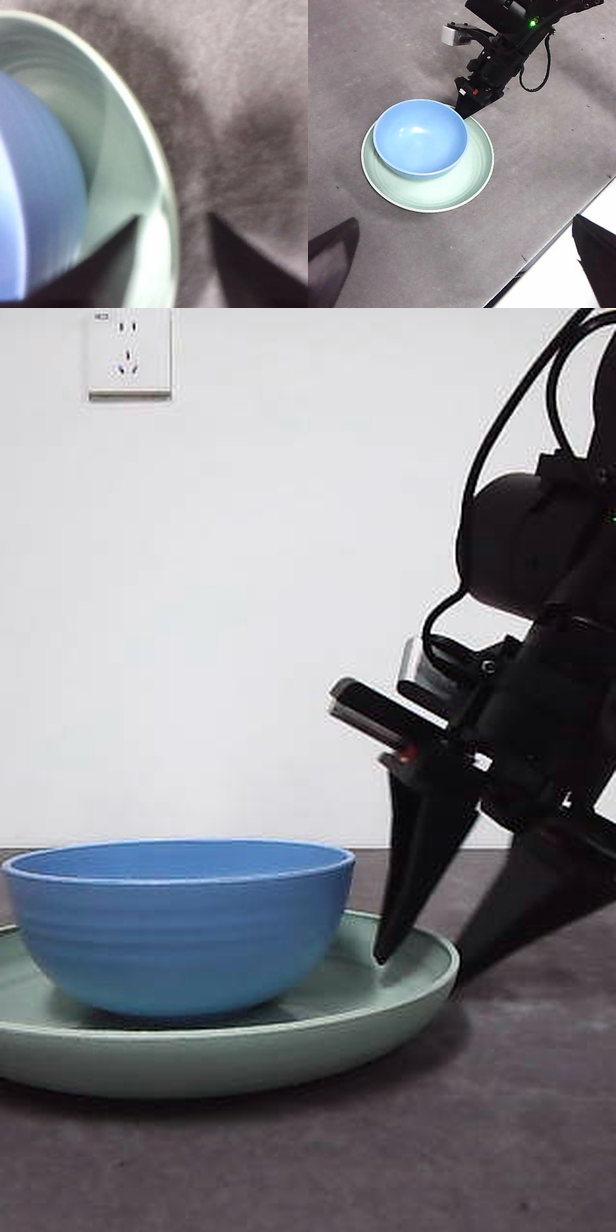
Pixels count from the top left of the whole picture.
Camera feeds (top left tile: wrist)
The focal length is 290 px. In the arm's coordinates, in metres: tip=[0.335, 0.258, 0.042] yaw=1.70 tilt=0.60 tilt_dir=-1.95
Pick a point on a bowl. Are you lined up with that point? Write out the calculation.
Bowl: pixel (7, 193)
Spot straight below the gripper: (175, 222)
Offset right in the picture: about -0.081 m
Offset up in the picture: about 0.007 m
Picture right, in the arm's axes = (cos(yaw), sin(yaw)) = (cos(1.70), sin(1.70)) = (-0.129, 0.992)
Picture up, in the arm's axes = (-sin(yaw), cos(yaw)) = (-0.992, -0.129)
Move = offset right * picture right + offset up * picture up = -0.081 * (-0.129, 0.992) + 0.007 * (-0.992, -0.129) = (0.004, -0.081) m
Target = tip + move = (0.335, 0.258) + (0.004, -0.081) = (0.339, 0.177) m
Distance to move = sqrt(0.004^2 + (-0.081)^2) = 0.081 m
Lined up (within 0.02 m)? 0.081 >= 0.02, so no
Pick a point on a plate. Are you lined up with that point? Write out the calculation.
Plate: pixel (129, 147)
Spot straight below the gripper: (175, 222)
Offset right in the picture: about -0.017 m
Offset up in the picture: about 0.031 m
Picture right, in the arm's axes = (cos(yaw), sin(yaw)) = (cos(1.70), sin(1.70)) = (-0.129, 0.992)
Picture up, in the arm's axes = (-sin(yaw), cos(yaw)) = (-0.992, -0.129)
Move = offset right * picture right + offset up * picture up = -0.017 * (-0.129, 0.992) + 0.031 * (-0.992, -0.129) = (-0.029, -0.021) m
Target = tip + move = (0.335, 0.258) + (-0.029, -0.021) = (0.306, 0.237) m
Distance to move = sqrt((-0.029)^2 + (-0.021)^2) = 0.036 m
Lined up (within 0.02 m)? 0.036 >= 0.02, so no
